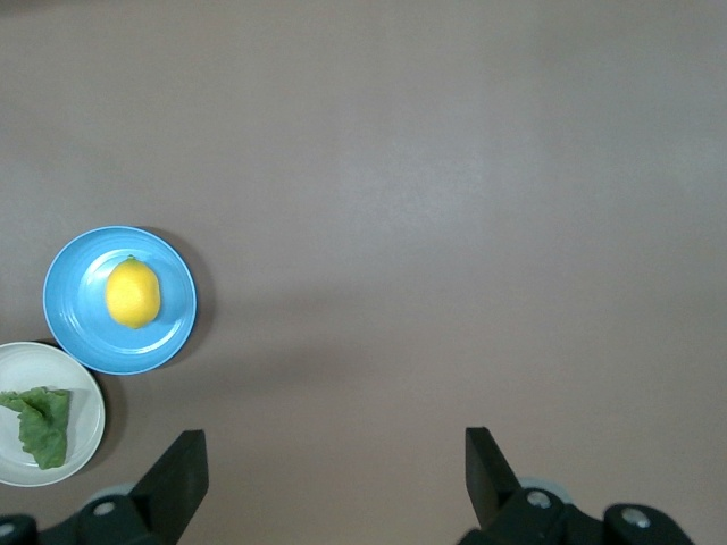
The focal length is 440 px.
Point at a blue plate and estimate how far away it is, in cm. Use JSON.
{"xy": [105, 345], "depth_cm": 59.2}
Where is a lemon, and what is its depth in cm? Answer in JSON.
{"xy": [132, 284], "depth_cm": 53.9}
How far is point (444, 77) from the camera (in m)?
0.591
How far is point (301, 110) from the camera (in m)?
0.588
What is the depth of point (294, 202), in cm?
59.7
